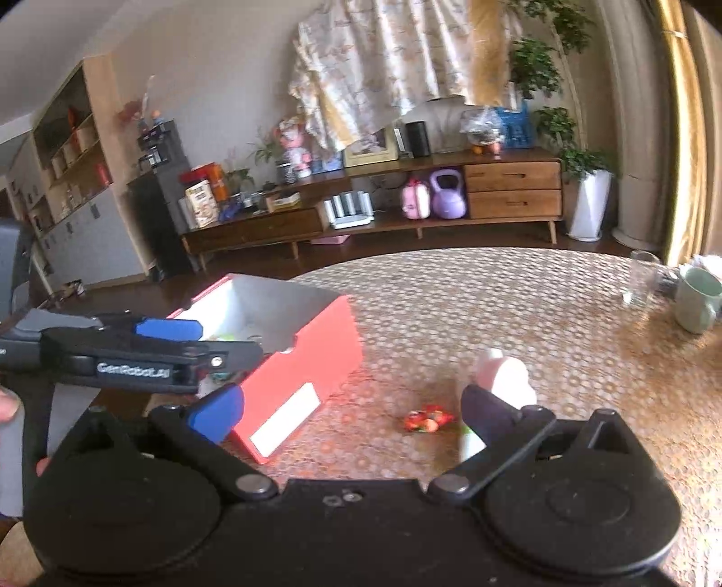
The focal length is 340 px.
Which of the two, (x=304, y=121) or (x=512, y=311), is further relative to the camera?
(x=304, y=121)

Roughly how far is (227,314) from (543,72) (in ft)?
5.668

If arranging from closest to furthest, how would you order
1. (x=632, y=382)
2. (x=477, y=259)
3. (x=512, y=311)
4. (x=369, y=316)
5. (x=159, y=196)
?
1. (x=632, y=382)
2. (x=512, y=311)
3. (x=369, y=316)
4. (x=477, y=259)
5. (x=159, y=196)

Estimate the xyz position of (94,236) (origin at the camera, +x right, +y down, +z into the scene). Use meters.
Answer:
(-2.681, -0.738, 2.650)

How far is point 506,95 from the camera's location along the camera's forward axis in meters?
1.369

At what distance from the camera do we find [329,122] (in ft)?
5.771

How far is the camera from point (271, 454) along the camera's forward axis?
359 mm

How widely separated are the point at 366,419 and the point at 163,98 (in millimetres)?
2876

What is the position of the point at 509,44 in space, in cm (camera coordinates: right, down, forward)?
(79.8, -136.4, 119.8)

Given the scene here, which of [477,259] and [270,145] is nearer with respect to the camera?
[477,259]

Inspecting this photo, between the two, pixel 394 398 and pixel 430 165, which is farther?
pixel 430 165

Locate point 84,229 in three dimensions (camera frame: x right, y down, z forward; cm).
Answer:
(-290.1, -84.9, 266.4)

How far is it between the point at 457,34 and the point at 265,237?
170.3 centimetres

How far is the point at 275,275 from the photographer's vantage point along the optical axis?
203.7 cm

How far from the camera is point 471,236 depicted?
6.004 ft

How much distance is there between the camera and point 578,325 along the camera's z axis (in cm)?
41.1

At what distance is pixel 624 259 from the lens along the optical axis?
1.667ft

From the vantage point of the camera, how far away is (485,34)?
1.237 m

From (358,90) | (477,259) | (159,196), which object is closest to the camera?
(477,259)

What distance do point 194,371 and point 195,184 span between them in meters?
2.546

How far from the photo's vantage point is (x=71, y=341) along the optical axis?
0.382 feet

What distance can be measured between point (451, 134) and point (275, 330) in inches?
67.41

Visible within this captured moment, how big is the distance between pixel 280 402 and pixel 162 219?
2.493m
